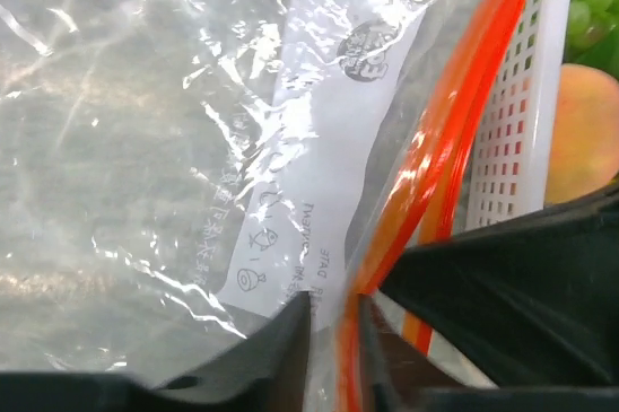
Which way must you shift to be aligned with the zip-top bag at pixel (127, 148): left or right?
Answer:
I'd say left.
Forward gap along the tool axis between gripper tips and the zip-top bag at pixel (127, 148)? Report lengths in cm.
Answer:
Something like 10.9 centimetres.
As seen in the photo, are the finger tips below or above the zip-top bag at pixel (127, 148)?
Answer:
The finger tips appear below the zip-top bag at pixel (127, 148) in the photo.
